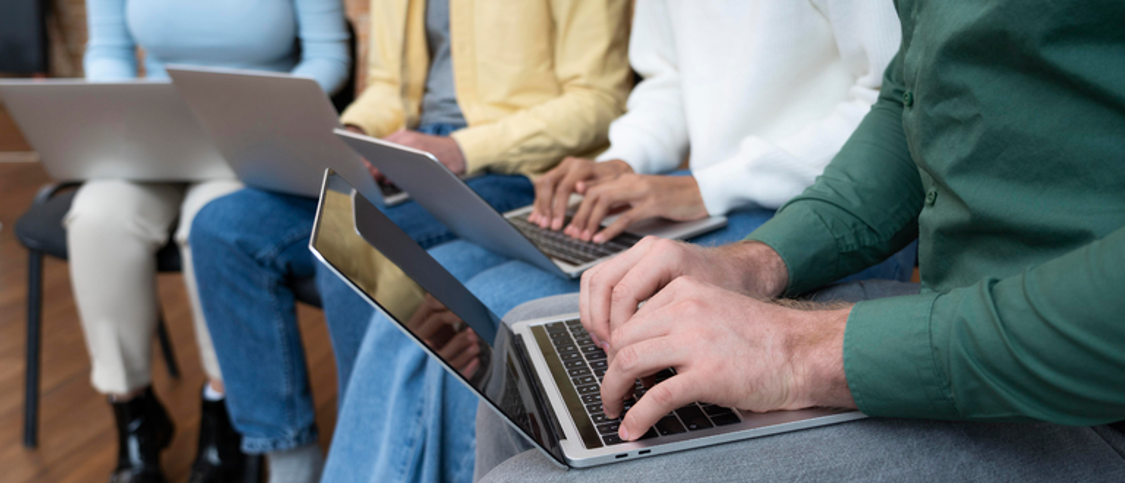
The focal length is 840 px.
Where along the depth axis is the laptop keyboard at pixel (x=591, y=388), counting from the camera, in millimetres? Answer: about 570 mm
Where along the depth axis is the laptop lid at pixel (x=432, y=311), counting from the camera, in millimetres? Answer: about 553 mm
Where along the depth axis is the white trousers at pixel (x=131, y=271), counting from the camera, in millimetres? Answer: about 1218 mm
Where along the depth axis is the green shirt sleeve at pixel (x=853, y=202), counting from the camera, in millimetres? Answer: about 694 mm
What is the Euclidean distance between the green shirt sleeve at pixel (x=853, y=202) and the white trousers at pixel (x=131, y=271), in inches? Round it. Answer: about 40 in
